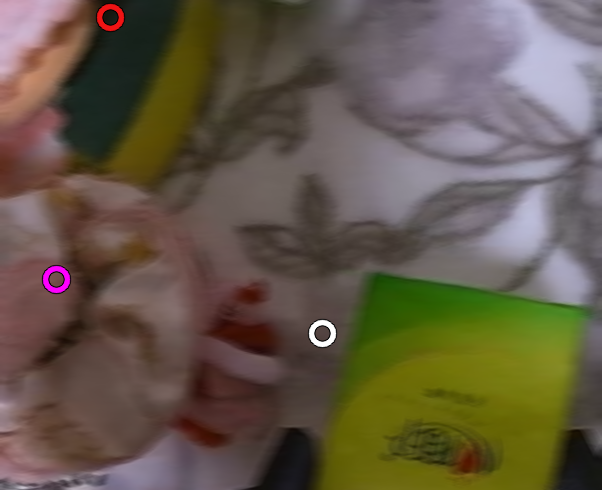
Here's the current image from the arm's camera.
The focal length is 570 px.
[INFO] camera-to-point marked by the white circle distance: 149 millimeters.
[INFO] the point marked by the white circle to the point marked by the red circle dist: 117 millimeters.
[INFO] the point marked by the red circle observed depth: 163 millimeters.
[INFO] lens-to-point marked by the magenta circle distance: 119 millimeters.
